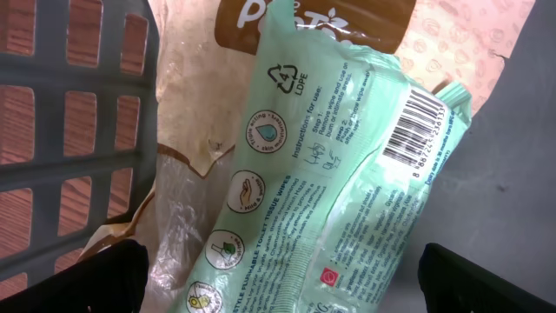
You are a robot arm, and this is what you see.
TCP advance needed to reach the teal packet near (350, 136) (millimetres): 12
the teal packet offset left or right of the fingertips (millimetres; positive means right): +23
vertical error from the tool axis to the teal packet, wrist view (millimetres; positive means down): -39
